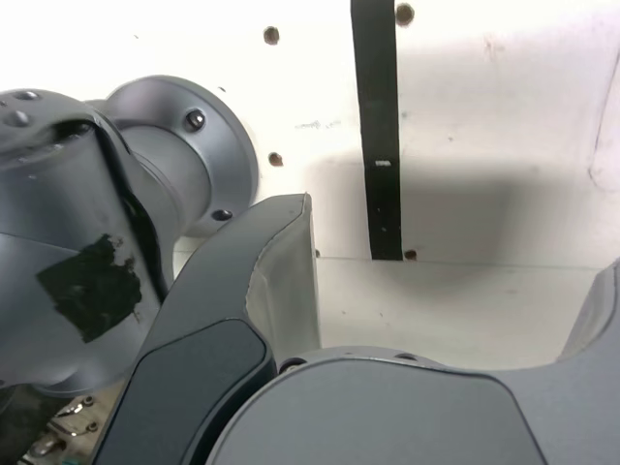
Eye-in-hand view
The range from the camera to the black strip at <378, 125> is 20.0 cm.
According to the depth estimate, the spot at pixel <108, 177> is 14.6 cm from the camera.
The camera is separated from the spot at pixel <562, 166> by 18.9 cm.
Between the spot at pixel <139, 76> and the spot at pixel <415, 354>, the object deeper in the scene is the spot at pixel <415, 354>.
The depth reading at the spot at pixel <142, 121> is 20.5 cm.
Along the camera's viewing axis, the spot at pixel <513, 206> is 20.7 cm out.
